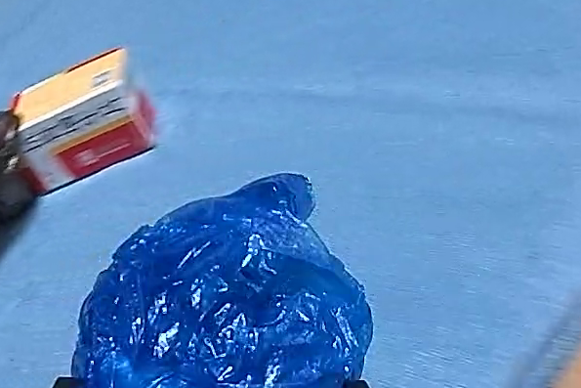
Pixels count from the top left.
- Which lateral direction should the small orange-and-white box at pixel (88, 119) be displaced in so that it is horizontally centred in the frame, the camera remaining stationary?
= right
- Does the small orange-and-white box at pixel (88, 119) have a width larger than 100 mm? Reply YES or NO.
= NO
